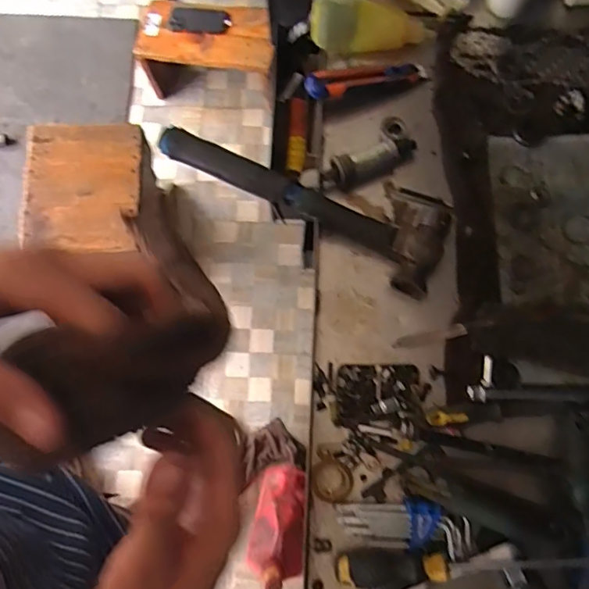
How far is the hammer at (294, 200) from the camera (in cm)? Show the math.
Edge pixels: (165, 127), (438, 264)
Real size across the line of sight ≈ 35.2 cm
Size in pixels = √((438 − 165)² + (264 − 127)²) = 305 px
Focal length ≈ 500 px
Depth = focal length × real size ÷ size in pixels = 500 × 35.2 ÷ 305 = 57.7 cm
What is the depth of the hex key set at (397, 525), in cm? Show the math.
Edge pixels: (336, 509), (471, 535)
Real size across the line of sight ≈ 13.6 cm
Size in pixels = √((471 − 336)² + (535 − 509)²) = 137 px
Depth = focal length × real size ÷ size in pixels = 500 × 13.6 ÷ 137 = 49.6 cm
